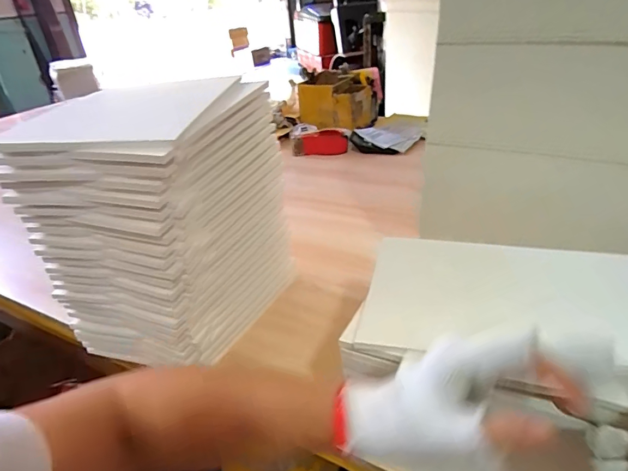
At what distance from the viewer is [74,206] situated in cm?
42.4

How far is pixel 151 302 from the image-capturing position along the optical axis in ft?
1.548

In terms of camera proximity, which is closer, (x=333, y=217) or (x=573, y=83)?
(x=573, y=83)

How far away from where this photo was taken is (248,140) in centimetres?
53.5

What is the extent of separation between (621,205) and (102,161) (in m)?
0.548

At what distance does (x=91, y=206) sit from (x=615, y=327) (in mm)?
497

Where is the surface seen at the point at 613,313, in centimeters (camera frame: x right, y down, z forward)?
(27.3, 7.1, 38.6)

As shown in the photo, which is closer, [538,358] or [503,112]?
[538,358]

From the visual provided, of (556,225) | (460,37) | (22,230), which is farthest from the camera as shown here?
(22,230)

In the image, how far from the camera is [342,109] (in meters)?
1.314

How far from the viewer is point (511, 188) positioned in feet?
1.760

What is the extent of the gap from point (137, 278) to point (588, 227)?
1.714 ft

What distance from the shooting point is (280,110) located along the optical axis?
139.4 centimetres

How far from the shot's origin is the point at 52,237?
0.464m

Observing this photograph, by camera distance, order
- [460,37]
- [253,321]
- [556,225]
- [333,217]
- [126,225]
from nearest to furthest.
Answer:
[126,225] → [460,37] → [556,225] → [253,321] → [333,217]

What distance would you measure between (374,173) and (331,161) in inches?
5.77

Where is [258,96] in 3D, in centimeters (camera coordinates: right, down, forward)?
(-7.1, -17.7, 53.9)

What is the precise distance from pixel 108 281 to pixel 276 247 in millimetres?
247

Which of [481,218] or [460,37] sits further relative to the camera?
[481,218]

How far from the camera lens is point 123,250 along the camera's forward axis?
44.1 cm

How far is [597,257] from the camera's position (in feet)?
1.483

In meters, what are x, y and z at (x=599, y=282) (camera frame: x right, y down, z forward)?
(0.289, 0.047, 0.427)

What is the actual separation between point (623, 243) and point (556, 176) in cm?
10.6
